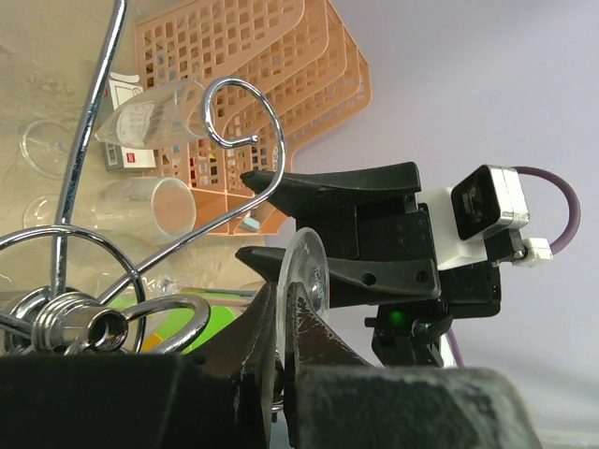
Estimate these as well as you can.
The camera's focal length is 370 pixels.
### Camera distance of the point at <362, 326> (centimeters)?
Roughly 81.0 centimeters from the viewpoint.

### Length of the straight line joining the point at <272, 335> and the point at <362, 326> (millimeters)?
Estimated: 749 millimeters.

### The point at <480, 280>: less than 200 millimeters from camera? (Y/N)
N

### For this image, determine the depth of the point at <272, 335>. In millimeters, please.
Roughly 99 millimeters from the viewpoint.

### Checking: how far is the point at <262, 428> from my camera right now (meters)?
Depth: 0.077 meters.

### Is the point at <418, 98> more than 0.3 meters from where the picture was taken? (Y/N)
Y

